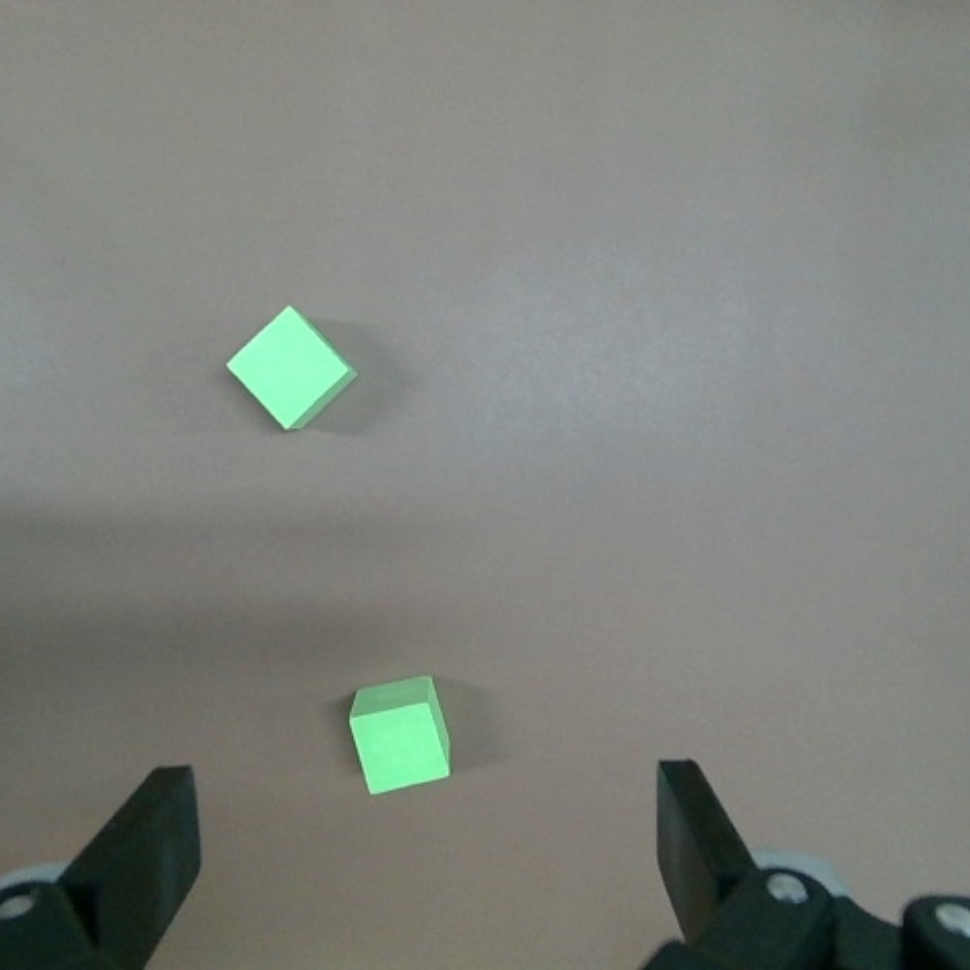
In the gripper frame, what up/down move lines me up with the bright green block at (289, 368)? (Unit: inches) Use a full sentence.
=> The up/down offset of the bright green block at (289, 368) from the tool axis, in the gripper's own frame, is 3.8in up.
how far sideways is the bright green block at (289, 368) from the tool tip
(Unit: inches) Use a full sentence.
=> Measured left/right from the fingertips, the bright green block at (289, 368) sits 4.6in left.
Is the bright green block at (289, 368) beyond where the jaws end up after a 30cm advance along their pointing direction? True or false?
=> True.
